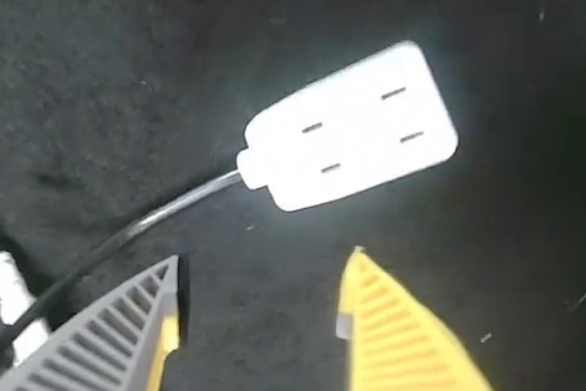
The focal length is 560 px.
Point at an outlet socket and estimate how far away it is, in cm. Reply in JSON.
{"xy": [351, 132], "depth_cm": 14.3}
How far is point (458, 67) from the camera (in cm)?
15.7
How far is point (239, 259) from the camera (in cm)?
18.0
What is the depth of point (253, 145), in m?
0.156
